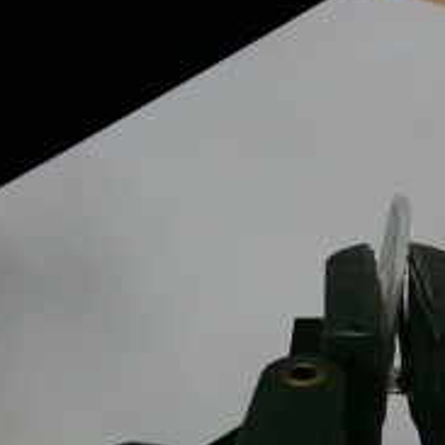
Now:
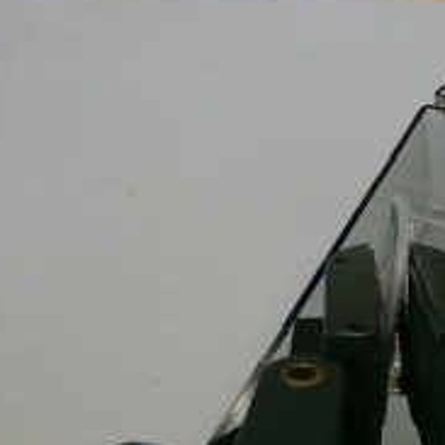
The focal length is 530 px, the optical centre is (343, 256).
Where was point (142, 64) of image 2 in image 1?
out of view
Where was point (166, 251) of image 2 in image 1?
out of view
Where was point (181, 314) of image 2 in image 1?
out of view
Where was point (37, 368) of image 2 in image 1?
out of view
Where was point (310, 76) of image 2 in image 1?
out of view
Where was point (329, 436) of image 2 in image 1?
on the gripper
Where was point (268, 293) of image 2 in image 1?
out of view
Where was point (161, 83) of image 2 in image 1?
out of view
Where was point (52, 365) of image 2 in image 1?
out of view
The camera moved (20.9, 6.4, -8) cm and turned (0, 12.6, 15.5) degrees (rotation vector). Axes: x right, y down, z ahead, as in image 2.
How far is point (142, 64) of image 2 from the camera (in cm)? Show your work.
Match in image 1: out of view, so can't triangulate
Depth by eye ≈ 31.5 cm
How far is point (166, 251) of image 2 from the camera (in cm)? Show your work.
Match in image 1: out of view, so can't triangulate
Depth by eye ≈ 21.6 cm
